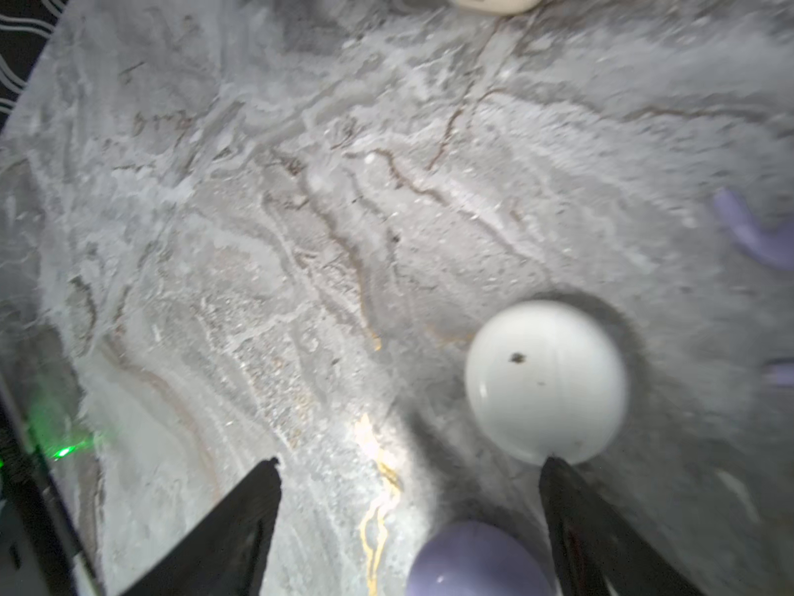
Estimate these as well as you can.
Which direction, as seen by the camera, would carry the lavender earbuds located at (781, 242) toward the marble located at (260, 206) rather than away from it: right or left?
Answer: left
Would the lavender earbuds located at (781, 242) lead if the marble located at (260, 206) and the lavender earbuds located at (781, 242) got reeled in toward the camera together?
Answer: yes
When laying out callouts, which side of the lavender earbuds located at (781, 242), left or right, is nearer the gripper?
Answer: left
